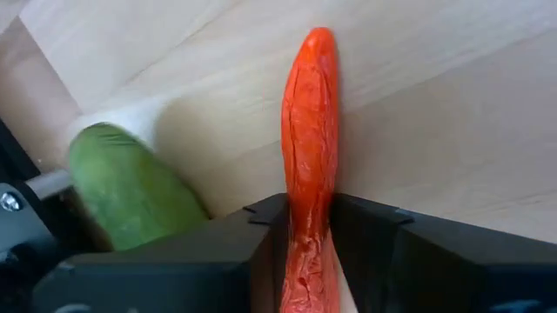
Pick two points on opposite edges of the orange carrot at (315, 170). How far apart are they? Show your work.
Physical size: about 1.6 cm
Endpoints: (285, 170), (335, 170)
Size in pixels = 335 - 285 = 50 px
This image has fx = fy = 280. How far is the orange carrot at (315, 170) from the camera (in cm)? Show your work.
Depth = focal length * physical size / size in pixels = 280 * 1.6 / 50 = 9.0 cm
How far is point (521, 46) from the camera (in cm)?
7.4
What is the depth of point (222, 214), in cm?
12.6
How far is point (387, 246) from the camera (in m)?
0.064
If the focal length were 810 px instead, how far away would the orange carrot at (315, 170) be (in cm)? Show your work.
Depth = focal length * physical size / size in pixels = 810 * 1.6 / 50 = 25.9 cm
